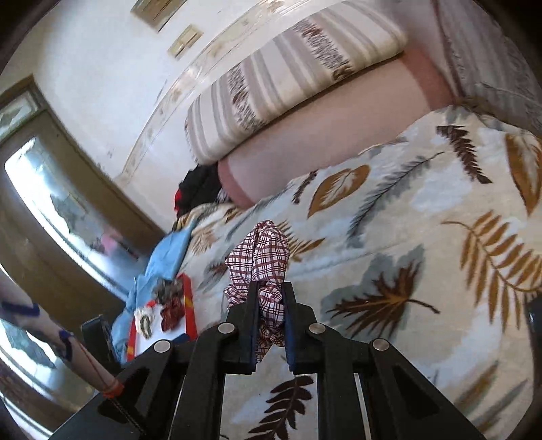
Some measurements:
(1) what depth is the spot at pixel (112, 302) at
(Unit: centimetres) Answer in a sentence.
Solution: The camera sees the spot at pixel (112, 302) at a depth of 96.5 centimetres.
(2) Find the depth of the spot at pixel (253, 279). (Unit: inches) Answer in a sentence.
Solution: Relative to the camera, the spot at pixel (253, 279) sits at a depth of 4.6 inches.
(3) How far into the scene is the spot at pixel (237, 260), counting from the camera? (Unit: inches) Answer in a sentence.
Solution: The camera is separated from the spot at pixel (237, 260) by 5.1 inches.
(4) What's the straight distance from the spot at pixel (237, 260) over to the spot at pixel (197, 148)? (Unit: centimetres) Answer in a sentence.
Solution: The vector from the spot at pixel (237, 260) to the spot at pixel (197, 148) has a length of 60.7 centimetres.
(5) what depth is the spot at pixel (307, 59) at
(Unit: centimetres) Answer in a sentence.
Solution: Looking through the camera, the spot at pixel (307, 59) is about 36.9 centimetres away.
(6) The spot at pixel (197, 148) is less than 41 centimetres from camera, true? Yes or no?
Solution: no
